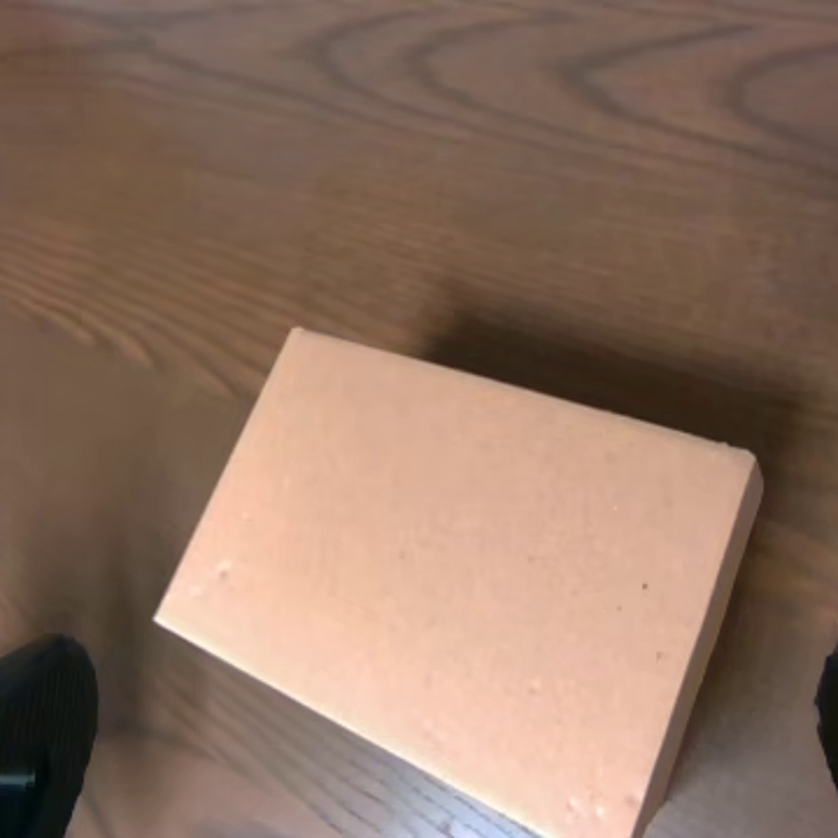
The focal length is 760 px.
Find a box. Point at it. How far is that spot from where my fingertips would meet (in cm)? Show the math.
Where the fingertips would meet: at (445, 693), depth ≈ 9.5 cm
Box: at (462, 562), depth ≈ 26.4 cm
Ahead = object depth − fingertip depth = 26.4 − 9.5 = 16.9 cm
Right of the fingertips ≈ 0.5 cm
Down from the fingertips ≈ 1.6 cm
Distance = √(ahead² + right² + down²) = √(16.9² + 0.5² + 1.6²) = 17.0 cm
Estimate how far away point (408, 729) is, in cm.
25.2
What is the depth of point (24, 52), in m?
0.677
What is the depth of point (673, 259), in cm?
38.0
